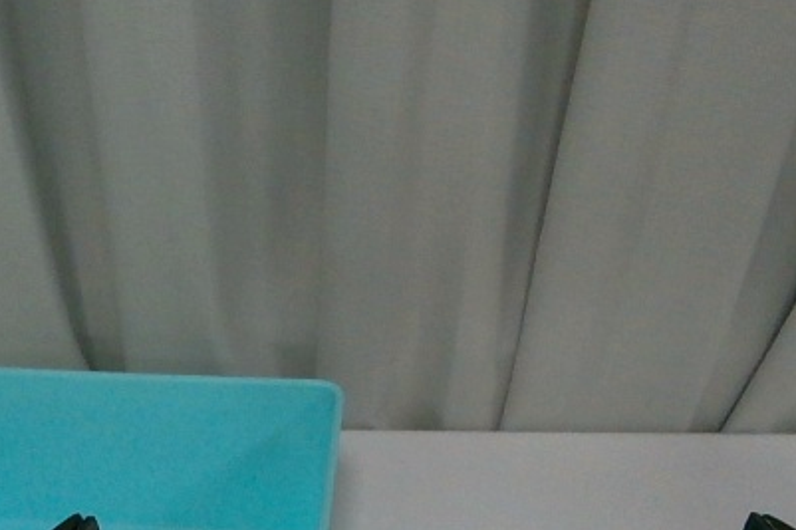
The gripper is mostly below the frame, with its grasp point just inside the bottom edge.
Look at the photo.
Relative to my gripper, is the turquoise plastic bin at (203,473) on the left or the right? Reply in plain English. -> Compared with the jaws, the turquoise plastic bin is off to the left.
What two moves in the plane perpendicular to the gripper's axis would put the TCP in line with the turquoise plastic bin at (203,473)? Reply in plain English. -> The alignment correction needed for the turquoise plastic bin at (203,473) in the gripper's frame is 8.2 cm to the left and 20.7 cm down.
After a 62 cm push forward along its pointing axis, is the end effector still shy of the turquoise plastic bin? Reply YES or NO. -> NO
